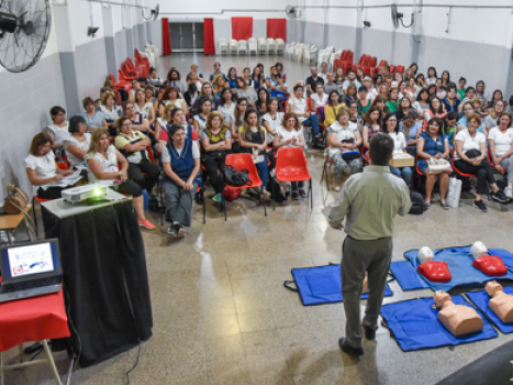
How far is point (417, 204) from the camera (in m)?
5.910
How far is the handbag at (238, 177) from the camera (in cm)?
564.8
